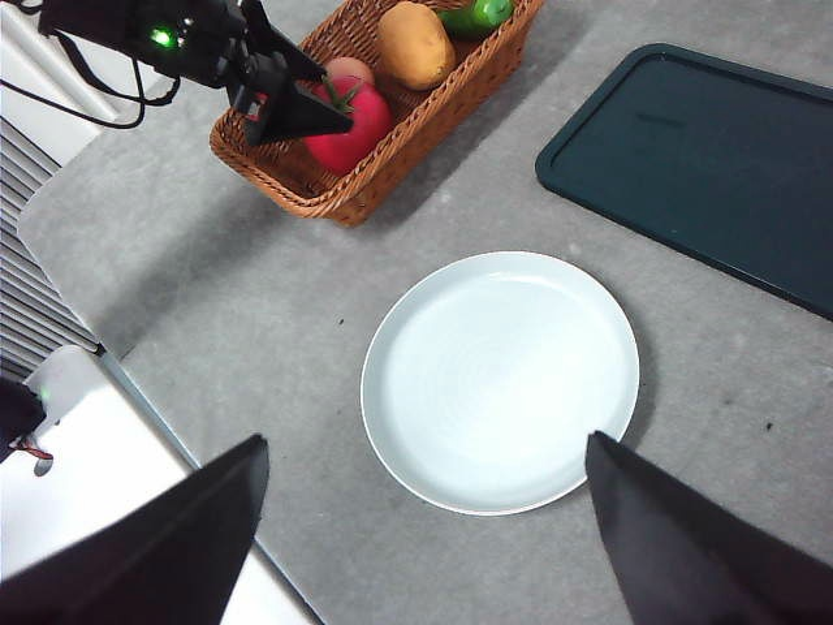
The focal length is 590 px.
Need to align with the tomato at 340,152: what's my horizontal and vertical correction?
left by 7.2 cm / up by 1.8 cm
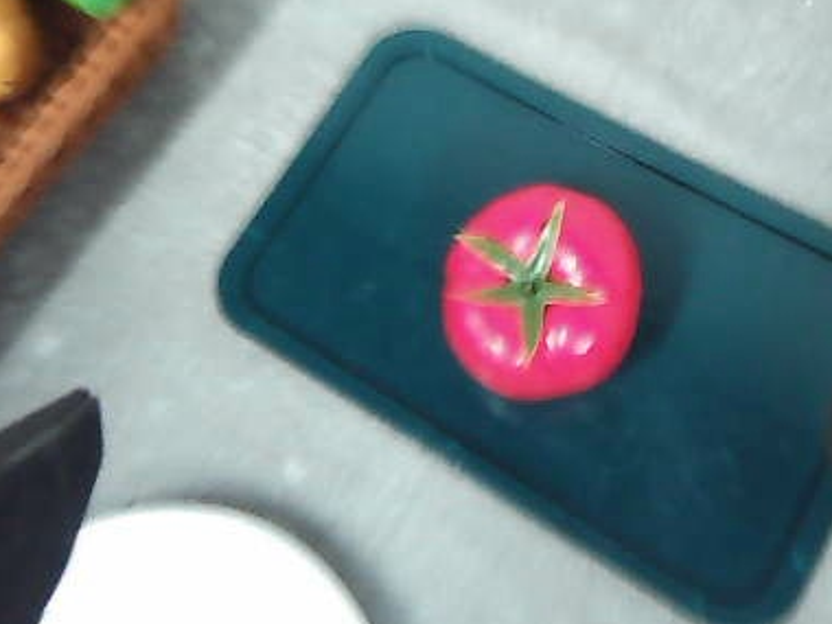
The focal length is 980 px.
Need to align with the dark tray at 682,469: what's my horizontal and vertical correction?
right by 8.4 cm / down by 17.2 cm
